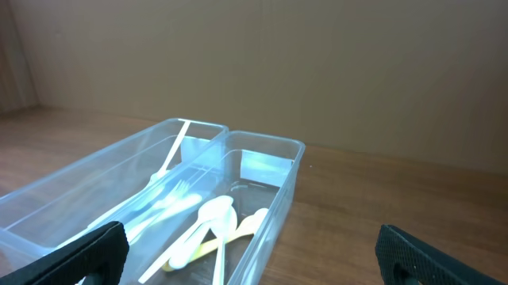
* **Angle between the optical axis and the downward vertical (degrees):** 65 deg
